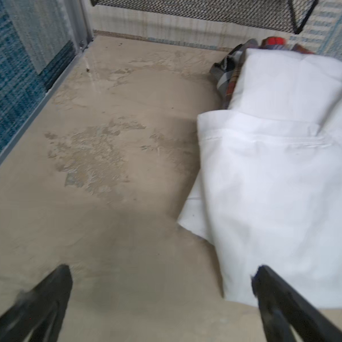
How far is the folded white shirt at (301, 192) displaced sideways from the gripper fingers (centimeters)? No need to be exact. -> right: 11
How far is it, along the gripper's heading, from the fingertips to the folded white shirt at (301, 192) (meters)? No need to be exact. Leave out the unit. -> 0.07
